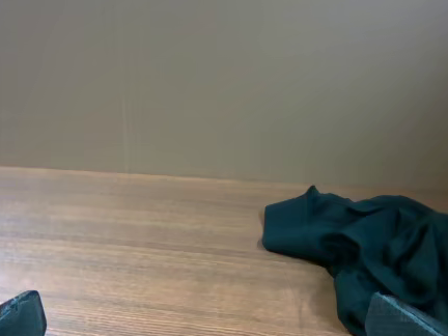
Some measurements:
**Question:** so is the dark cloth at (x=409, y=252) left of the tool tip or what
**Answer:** No.

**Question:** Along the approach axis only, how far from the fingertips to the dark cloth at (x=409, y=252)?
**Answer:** 0.217 metres.

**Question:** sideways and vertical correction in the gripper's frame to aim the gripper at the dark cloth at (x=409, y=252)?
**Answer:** Right: 0.202 metres, then down: 0.136 metres.

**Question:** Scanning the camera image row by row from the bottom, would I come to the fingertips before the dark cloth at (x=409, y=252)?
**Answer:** Yes.

